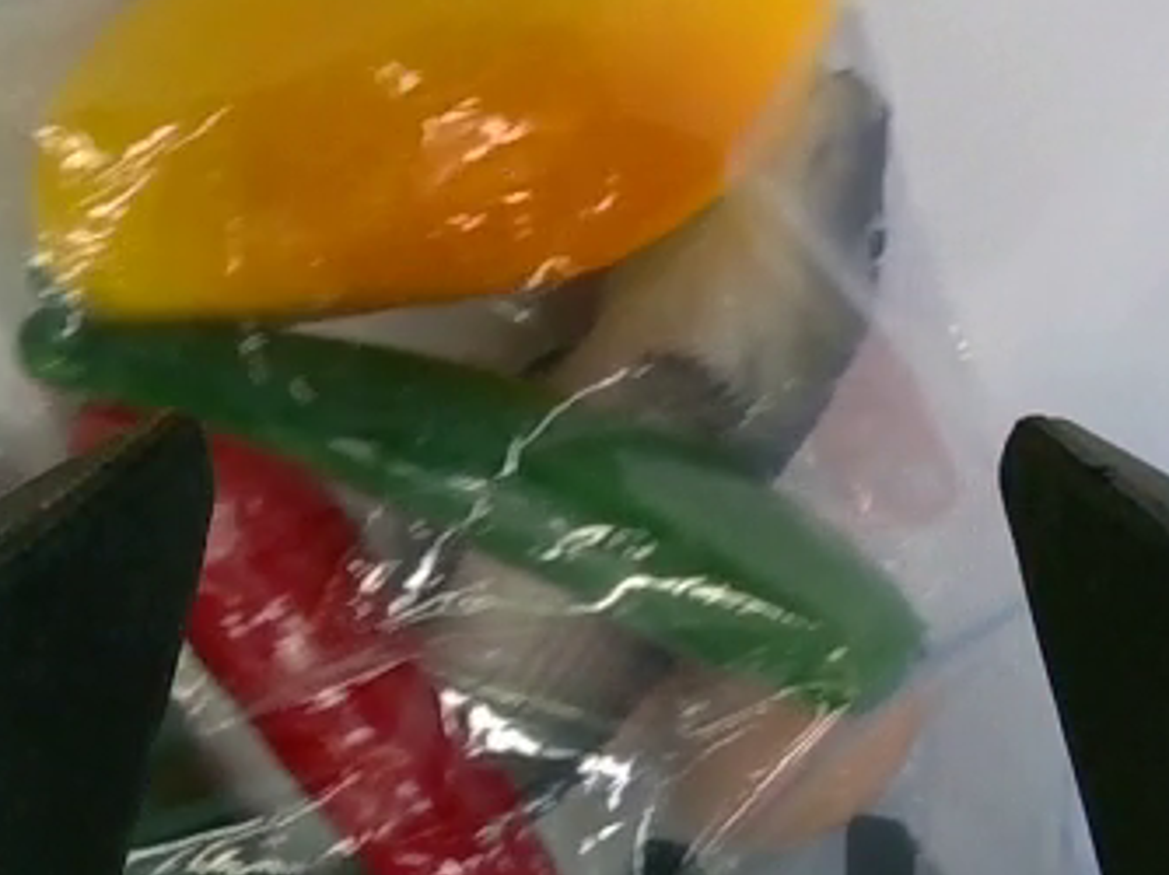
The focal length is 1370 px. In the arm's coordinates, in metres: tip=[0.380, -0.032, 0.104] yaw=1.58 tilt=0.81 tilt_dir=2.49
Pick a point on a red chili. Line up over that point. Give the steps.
Red chili: at (288, 631)
Spot straight below the gripper: (394, 320)
Error right in the image: about -0.017 m
Error up in the image: about -0.047 m
Image right, in the arm's axes = (cos(yaw), sin(yaw)) = (cos(1.58), sin(1.58)) = (-0.009, 1.000)
Image up, in the arm's axes = (-sin(yaw), cos(yaw)) = (-1.000, -0.009)
Move = error right * image right + error up * image up = -0.017 * (-0.009, 1.000) + (-0.047) * (-1.000, -0.009) = (0.047, -0.017) m
New position = tip + move = (0.380, -0.032) + (0.047, -0.017) = (0.427, -0.049) m
Length of the move = sqrt(0.047^2 + (-0.017)^2) = 0.050 m
Lined up before the move (within 0.02 m)? 0.050 >= 0.02, so no
